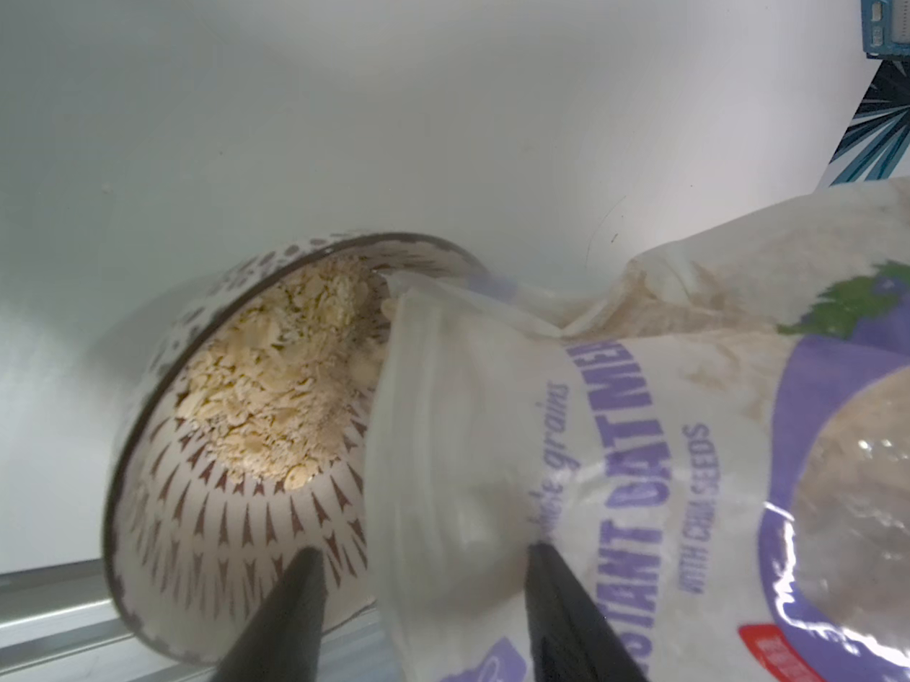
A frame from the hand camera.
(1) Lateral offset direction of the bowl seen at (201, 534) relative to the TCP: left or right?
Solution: left
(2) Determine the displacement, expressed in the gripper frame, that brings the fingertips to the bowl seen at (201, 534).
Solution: left 63 mm, then down 31 mm, then forward 31 mm
